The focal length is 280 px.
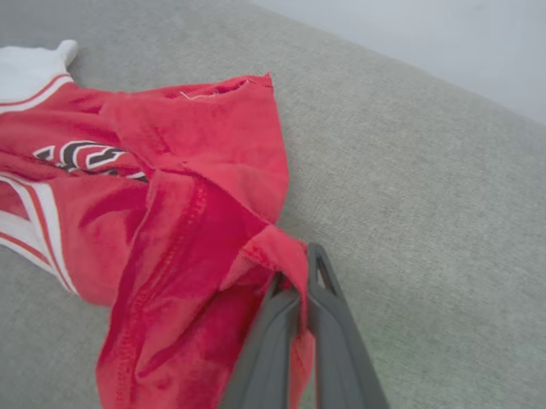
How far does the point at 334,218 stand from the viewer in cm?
19.7

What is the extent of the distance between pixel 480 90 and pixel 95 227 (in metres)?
0.513

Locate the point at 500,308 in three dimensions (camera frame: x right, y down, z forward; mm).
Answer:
(150, 69, 166)

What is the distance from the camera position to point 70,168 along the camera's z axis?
194 millimetres

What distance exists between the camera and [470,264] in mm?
180

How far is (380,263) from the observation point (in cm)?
18.2

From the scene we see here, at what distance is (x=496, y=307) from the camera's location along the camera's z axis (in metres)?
0.167

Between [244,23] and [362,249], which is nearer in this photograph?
[362,249]

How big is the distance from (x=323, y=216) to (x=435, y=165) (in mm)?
106

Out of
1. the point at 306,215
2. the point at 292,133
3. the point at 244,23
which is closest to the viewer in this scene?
the point at 306,215

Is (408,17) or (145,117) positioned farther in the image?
(408,17)

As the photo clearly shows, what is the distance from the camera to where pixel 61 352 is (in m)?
0.173

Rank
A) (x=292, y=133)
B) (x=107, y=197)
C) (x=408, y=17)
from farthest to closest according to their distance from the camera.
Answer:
(x=408, y=17) → (x=292, y=133) → (x=107, y=197)

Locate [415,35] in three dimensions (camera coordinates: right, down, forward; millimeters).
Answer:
(206, -245, 403)

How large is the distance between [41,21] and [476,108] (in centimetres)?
45.6

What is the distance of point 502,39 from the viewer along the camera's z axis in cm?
34.7

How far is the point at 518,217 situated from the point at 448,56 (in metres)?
0.309

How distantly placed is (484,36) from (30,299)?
1.795 ft

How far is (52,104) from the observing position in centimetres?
23.7

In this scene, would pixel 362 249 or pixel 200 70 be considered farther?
pixel 200 70

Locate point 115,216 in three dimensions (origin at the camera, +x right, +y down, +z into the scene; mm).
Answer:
(-86, 7, 162)

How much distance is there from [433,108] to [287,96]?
135 mm

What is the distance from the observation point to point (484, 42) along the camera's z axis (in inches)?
14.21
